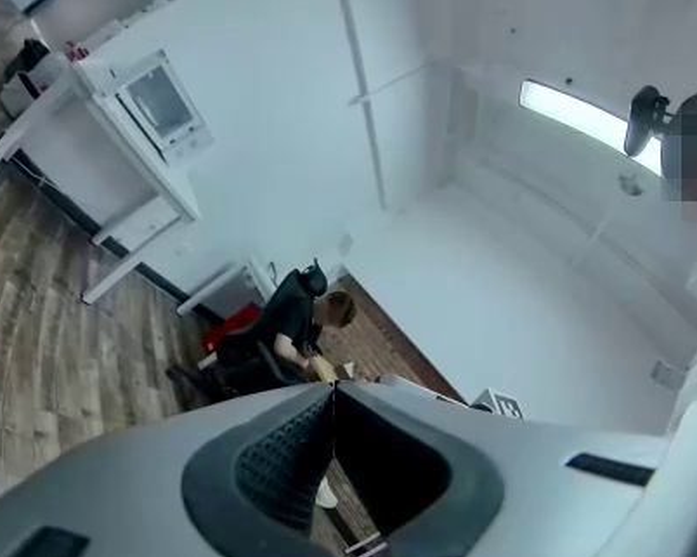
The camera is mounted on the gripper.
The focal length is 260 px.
Estimate the distance from the camera to pixel (273,365). Report lengths in metres. Tell me briefly.
Somewhere near 1.33 meters.
For this image, determine the depth of the white table seen at (143,165). Report lengths in metres. Tell me briefly.
0.81 meters, roughly.
So is pixel (248,181) further from the camera than 1 meter, would you say?
yes
